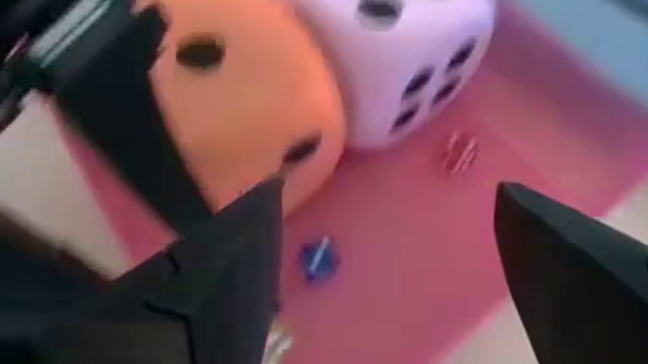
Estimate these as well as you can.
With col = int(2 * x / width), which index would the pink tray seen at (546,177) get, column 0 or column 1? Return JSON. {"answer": "column 1"}
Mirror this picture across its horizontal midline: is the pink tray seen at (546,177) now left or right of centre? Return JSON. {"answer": "right"}
